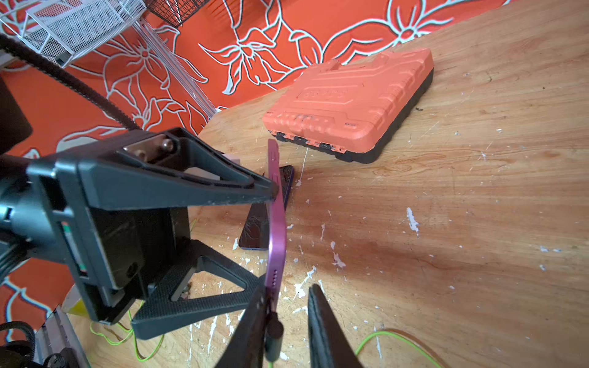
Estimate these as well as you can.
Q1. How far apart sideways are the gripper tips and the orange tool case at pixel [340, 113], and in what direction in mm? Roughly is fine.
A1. 75 mm right

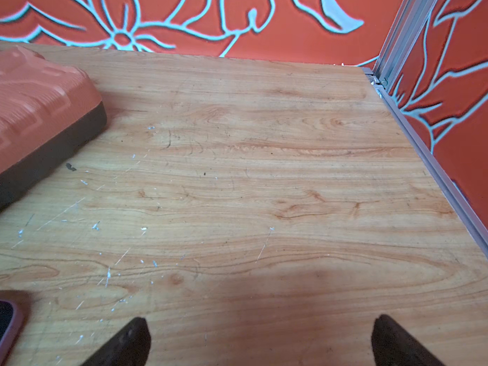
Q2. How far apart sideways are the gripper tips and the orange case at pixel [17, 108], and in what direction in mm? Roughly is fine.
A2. 187 mm left

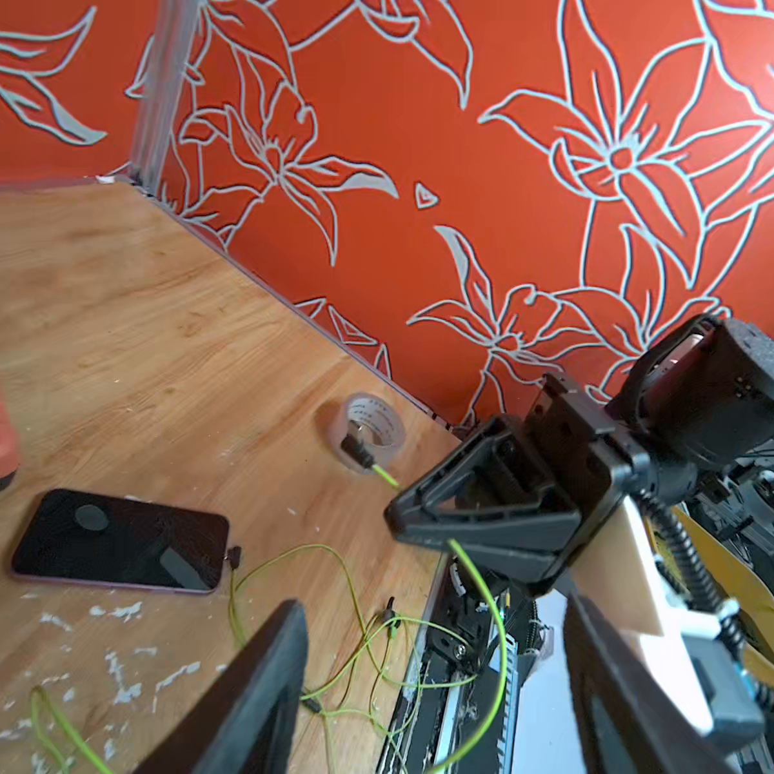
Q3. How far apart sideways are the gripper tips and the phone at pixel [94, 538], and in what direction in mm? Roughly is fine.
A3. 276 mm left

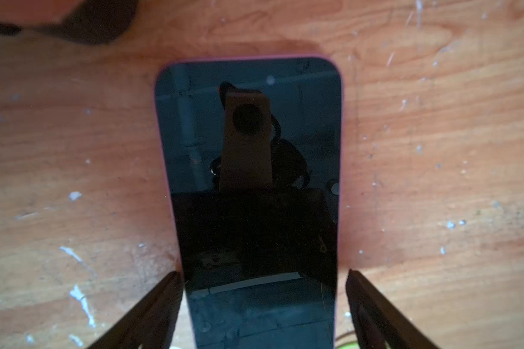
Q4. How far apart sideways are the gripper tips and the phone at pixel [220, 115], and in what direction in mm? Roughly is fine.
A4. 16 mm left

